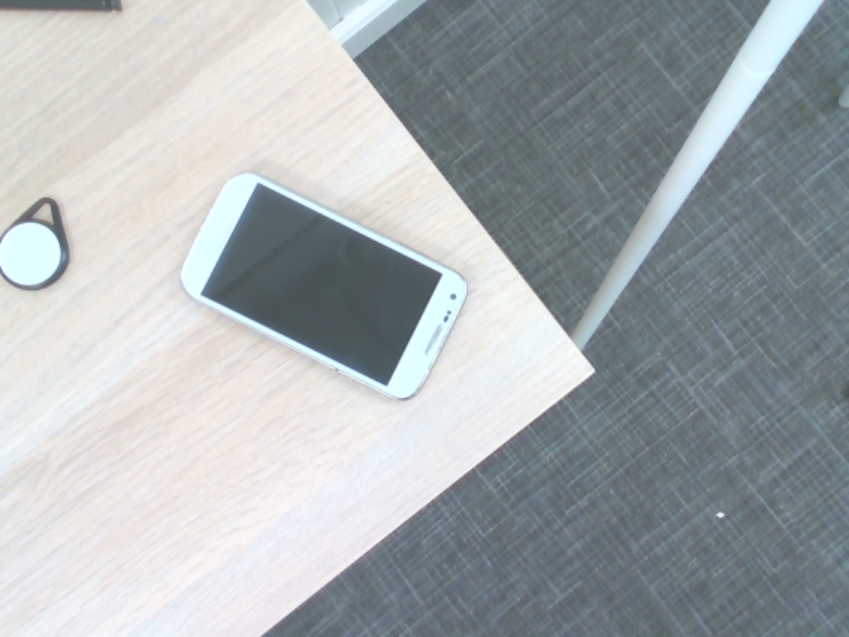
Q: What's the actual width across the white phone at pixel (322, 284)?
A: Close to 0.067m.
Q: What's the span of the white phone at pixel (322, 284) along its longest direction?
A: Around 0.128m long.
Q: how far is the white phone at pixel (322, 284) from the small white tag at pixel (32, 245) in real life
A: About 0.141m, straight-line.
